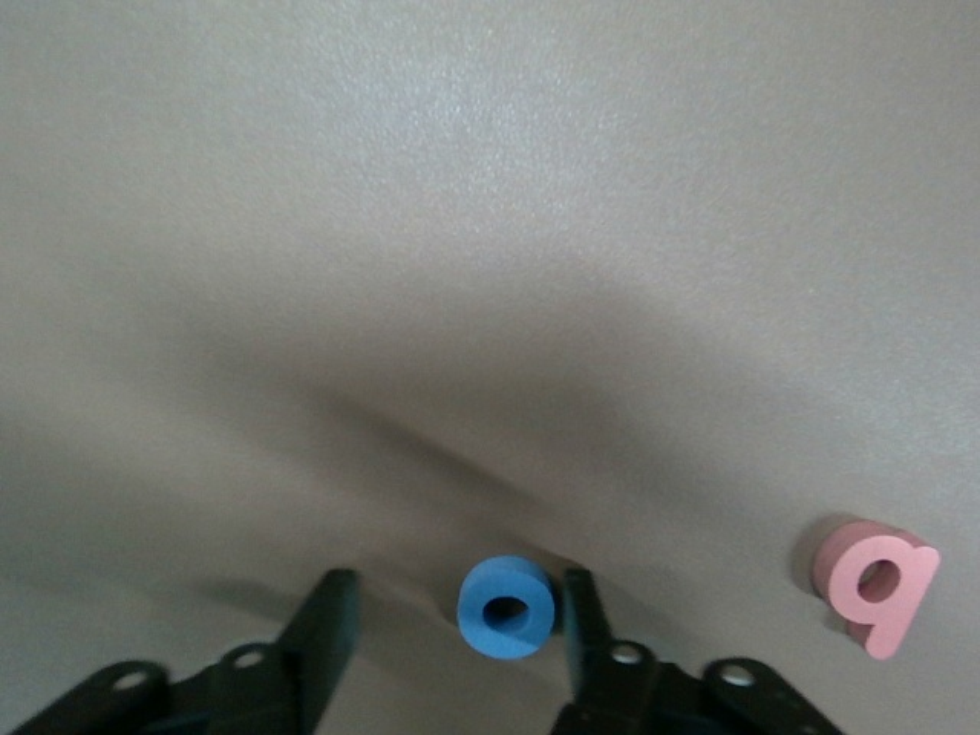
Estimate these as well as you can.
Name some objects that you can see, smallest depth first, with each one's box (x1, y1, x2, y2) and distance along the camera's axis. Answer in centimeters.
pink foam number nine: [813, 521, 940, 660]; 15.3 cm
blue foam ring: [456, 556, 556, 660]; 15.4 cm

